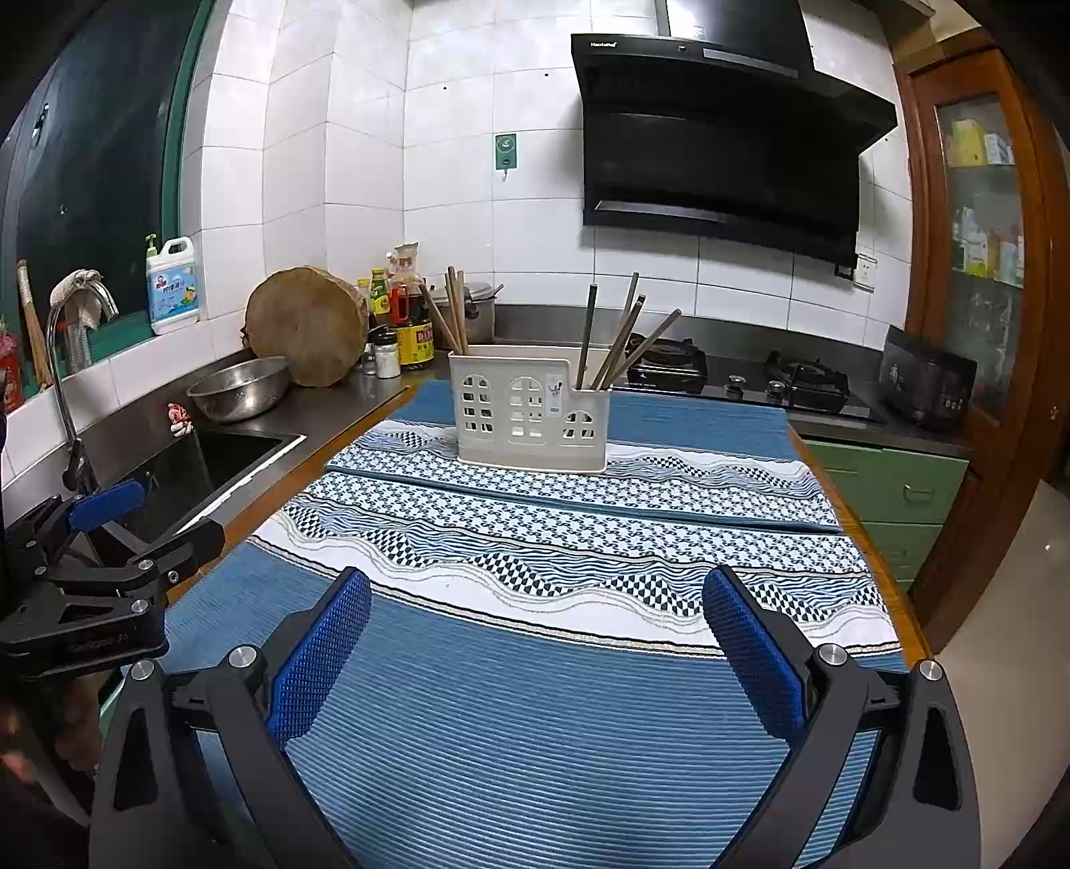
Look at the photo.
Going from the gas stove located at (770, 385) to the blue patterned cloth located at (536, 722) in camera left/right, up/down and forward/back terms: 0.570 meters left, 0.344 meters down and 0.639 meters back.
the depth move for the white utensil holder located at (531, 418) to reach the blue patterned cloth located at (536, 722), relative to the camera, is closer
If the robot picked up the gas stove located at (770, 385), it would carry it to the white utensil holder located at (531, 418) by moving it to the left in the frame.
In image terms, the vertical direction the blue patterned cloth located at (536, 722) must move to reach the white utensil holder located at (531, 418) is up.
